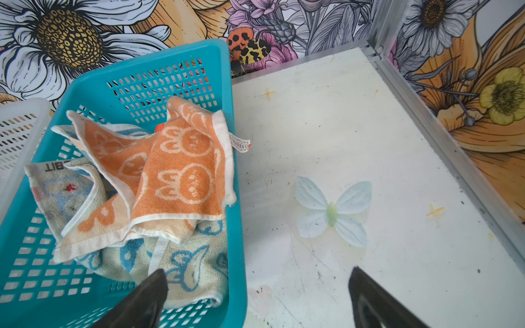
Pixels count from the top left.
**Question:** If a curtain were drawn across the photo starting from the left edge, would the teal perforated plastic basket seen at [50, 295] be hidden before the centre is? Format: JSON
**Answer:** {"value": "yes"}

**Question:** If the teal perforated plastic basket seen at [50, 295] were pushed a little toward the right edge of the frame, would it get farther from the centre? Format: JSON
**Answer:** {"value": "no"}

